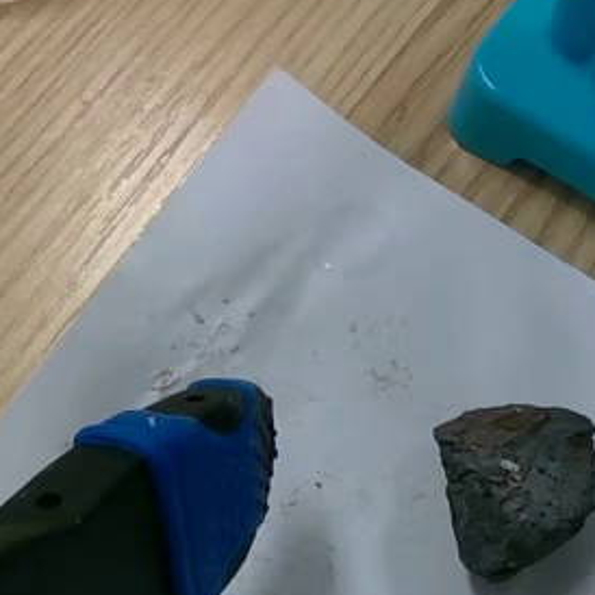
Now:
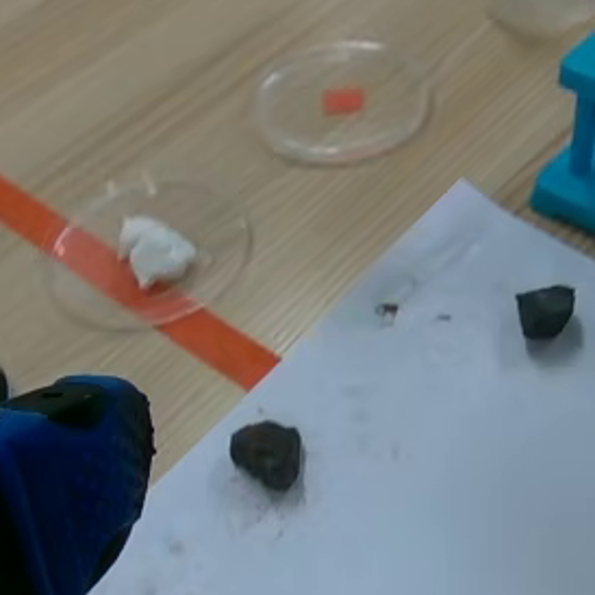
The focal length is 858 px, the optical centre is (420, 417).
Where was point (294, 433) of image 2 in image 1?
out of view
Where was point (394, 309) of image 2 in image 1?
hidden
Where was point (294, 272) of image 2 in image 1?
out of view
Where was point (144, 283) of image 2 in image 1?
out of view
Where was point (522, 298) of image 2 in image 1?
[456, 465]
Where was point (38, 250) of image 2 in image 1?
out of view
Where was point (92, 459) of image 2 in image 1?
on the gripper
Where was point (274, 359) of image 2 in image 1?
out of view
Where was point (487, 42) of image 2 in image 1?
out of view
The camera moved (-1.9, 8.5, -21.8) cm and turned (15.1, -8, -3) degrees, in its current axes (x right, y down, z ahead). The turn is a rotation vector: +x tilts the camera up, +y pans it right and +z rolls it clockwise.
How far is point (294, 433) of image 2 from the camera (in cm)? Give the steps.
In image 1: out of view, so can't triangulate
Estimated depth ~ 31.0 cm
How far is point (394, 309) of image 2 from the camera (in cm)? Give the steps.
In image 1: hidden, so can't triangulate
Estimated depth ~ 35.0 cm
